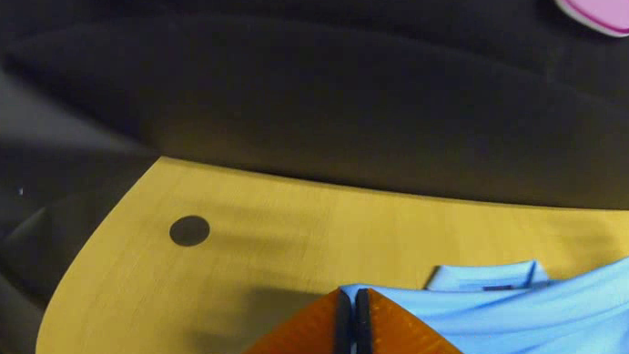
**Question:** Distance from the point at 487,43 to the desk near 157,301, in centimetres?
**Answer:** About 41.7 cm apart.

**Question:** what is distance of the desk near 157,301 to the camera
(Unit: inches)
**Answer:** I'd estimate 10.2 in.

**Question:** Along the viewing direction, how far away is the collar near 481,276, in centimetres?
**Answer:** It's 28.6 cm away.

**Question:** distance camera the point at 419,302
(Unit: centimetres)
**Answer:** The camera is 21.0 cm from the point at 419,302.

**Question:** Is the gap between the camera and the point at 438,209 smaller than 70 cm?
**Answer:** Yep

